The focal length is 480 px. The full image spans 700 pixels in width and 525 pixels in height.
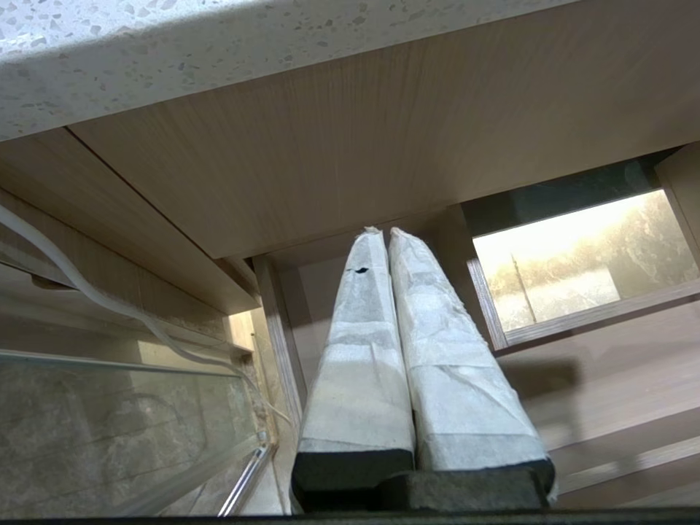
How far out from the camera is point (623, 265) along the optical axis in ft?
2.381

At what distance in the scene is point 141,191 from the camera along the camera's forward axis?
0.913 feet

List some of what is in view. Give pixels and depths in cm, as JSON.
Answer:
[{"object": "wood panel", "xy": [389, 145], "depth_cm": 32.0}, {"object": "drawer", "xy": [679, 351], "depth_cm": 68.3}]

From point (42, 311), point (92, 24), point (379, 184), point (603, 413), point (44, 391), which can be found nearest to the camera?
point (92, 24)

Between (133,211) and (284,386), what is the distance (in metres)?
0.322

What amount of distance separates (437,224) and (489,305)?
0.449 ft

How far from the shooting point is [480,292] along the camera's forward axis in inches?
22.49

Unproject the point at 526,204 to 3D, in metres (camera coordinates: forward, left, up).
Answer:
(0.746, -0.281, 0.095)

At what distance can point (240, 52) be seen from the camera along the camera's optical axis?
0.163 metres

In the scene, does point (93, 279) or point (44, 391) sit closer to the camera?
point (93, 279)

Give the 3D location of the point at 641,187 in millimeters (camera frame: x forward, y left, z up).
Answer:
(754, -470, 122)

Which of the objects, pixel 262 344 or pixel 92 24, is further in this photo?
pixel 262 344

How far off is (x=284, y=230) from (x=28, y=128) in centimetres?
26.4

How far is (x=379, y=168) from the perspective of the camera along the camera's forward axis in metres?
0.352

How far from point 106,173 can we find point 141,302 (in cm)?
17.9

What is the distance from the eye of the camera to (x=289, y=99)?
23.3 centimetres

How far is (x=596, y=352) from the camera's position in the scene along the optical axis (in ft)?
2.223

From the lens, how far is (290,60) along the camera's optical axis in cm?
17.5
